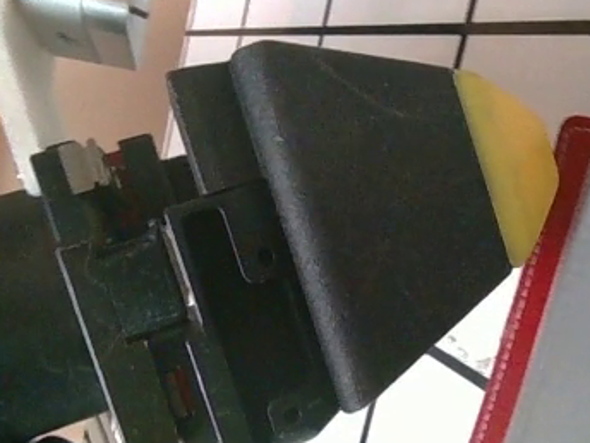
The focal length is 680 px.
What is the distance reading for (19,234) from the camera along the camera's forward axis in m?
0.146

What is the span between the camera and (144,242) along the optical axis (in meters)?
0.123

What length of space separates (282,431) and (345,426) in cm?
14.6

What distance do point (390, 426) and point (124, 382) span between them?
12.5 cm

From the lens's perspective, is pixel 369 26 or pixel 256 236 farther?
pixel 369 26

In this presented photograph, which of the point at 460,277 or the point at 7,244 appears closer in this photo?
the point at 460,277

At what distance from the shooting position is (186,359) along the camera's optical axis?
12.6 centimetres

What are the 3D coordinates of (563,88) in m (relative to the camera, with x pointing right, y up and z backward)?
(0.071, 0.035, -0.175)

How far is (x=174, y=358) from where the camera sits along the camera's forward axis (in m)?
0.126

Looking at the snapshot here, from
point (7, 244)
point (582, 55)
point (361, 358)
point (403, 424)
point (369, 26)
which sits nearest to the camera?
point (361, 358)

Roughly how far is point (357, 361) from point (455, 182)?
0.109 feet

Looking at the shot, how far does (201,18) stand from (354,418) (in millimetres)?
309

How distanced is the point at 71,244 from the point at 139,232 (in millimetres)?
17

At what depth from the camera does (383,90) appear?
0.109 meters

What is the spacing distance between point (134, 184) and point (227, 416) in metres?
0.059

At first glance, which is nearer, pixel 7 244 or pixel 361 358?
pixel 361 358

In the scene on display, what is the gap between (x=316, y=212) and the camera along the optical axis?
0.106 m

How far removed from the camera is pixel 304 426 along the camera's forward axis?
0.356 feet

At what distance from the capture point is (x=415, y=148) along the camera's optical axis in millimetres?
110

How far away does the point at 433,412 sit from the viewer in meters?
0.204

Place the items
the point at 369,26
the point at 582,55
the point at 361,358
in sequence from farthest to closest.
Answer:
the point at 369,26 > the point at 582,55 > the point at 361,358

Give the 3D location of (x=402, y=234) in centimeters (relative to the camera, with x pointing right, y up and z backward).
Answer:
(1.7, -0.2, -10.8)

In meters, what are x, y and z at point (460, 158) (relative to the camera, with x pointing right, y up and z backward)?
(0.028, 0.010, -0.111)
